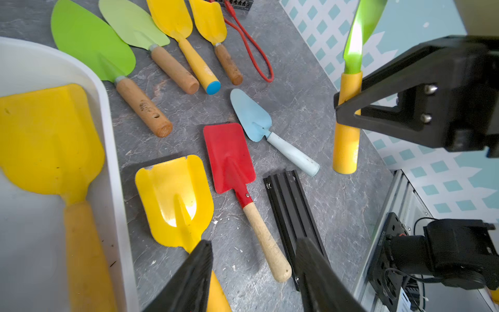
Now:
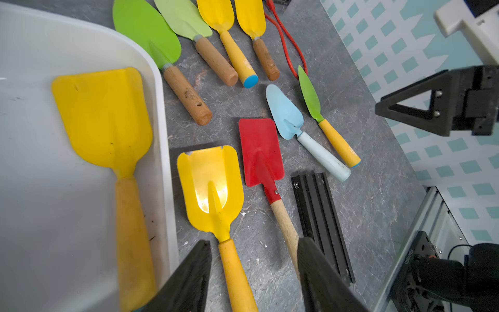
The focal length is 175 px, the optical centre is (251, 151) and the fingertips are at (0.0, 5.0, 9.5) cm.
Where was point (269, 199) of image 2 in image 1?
[241, 203]
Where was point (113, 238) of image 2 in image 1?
[66, 272]
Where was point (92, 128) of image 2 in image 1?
[31, 153]
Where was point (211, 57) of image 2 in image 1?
[168, 66]
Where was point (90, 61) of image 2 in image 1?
[21, 80]
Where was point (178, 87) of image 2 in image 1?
[132, 100]
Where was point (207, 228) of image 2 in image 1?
[176, 243]
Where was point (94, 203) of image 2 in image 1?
[39, 236]
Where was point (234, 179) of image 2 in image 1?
[202, 188]
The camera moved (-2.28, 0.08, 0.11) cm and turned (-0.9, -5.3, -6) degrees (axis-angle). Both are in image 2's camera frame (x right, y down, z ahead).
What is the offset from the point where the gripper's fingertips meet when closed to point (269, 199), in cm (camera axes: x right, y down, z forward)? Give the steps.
Same point in image 1: (241, 203)
Lens distortion: small
With the camera's turn undone = (241, 203) rotated by (0.9, 5.3, 6) degrees = (252, 199)
Parallax in x = 252 - 269 = -17 px
Pixels from centre = 252 - 251 = 1 px
Depth = (focal length · move right - pixels from centre · move ahead) / parallax = (175 · (-2.28) - 1 · 0.11) / (-17) = (-399 - 0.11) / (-17) = -399.11 / (-17) = 23.5 cm
Right of the camera ≈ 2.3 cm
Down from the camera ≈ 6.1 cm
Offset = (right, down, depth) - fingertips = (2.3, 6.1, 23.5) - (0.0, 5.0, 9.5) = (2.3, 1.1, 14.0) cm
Would the fingertips close on that exact spot? no
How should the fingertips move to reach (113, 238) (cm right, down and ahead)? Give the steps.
Same point in image 1: (66, 272)
Lens distortion: small
With the camera's turn undone = (66, 272) rotated by (0.9, 5.3, 6) degrees = (89, 240)
Parallax in x = 89 - 113 = -24 px
Pixels from centre = 89 - 251 = -162 px
Depth = (focal length · move right - pixels from centre · move ahead) / parallax = (175 · (-2.28) - (-162) · 0.11) / (-24) = (-399 - (-17.82)) / (-24) = -381.18 / (-24) = 15.9 cm
Right of the camera ≈ -12.6 cm
Down from the camera ≈ 7.5 cm
Offset = (right, down, depth) - fingertips = (-12.6, 7.5, 15.9) - (0.0, 5.0, 9.5) = (-12.6, 2.5, 6.4) cm
Would the fingertips close on that exact spot? no
